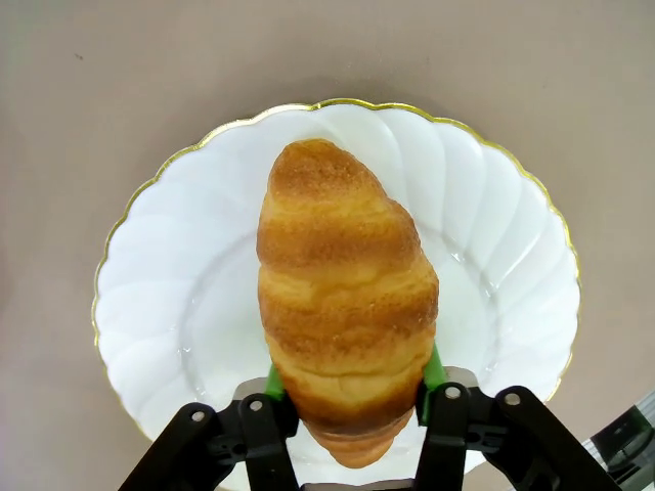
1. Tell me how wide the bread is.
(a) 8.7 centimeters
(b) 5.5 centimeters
b
